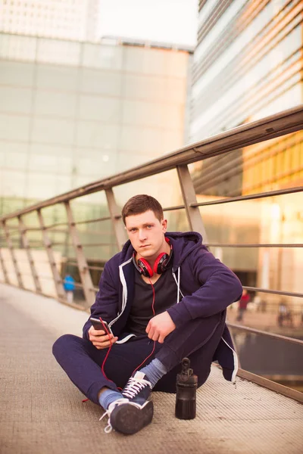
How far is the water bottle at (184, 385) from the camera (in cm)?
205.3
